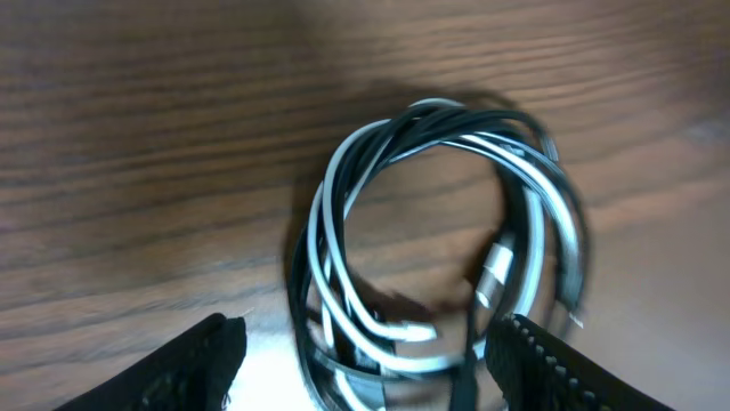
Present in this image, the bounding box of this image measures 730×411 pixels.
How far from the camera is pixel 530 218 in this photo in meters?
0.166

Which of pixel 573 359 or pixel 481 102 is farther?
pixel 481 102

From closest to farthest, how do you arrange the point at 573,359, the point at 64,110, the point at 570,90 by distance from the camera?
the point at 573,359
the point at 64,110
the point at 570,90

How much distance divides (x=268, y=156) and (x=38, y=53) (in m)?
0.079

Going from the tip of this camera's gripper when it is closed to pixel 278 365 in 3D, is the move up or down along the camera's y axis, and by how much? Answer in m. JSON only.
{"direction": "down", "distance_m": 0.029}

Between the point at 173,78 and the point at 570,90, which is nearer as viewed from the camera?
the point at 173,78

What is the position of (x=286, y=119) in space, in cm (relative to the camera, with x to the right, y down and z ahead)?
(-3.2, -3.4, 14.5)

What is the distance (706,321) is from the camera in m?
0.231

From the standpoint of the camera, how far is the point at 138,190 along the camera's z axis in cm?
12.9

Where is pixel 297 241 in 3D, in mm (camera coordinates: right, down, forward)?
(-28, 14, 144)

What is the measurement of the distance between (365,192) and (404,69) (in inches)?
2.22

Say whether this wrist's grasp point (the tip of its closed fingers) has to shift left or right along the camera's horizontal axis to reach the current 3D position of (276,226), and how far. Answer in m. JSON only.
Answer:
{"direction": "left", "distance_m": 0.035}

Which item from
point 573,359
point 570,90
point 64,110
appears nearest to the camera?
point 573,359

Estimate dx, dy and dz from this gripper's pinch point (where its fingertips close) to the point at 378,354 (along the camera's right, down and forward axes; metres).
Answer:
(0.005, 0.021, 0.041)

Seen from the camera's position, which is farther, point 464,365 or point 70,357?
point 464,365

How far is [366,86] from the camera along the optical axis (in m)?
0.155

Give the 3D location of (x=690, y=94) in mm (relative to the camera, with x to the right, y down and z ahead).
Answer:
(195, -67, 221)

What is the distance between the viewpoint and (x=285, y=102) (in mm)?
144

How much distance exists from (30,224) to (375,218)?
11.9cm

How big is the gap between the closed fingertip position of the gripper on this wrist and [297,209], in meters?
0.066

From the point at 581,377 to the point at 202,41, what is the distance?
15.0 cm

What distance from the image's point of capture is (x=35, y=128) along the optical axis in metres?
0.119

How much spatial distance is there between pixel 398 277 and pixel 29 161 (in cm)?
13.8

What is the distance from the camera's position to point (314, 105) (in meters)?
0.148

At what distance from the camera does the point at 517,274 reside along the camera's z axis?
167 mm

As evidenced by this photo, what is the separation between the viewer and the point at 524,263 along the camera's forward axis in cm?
16.6

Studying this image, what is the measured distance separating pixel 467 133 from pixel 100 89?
13.3cm
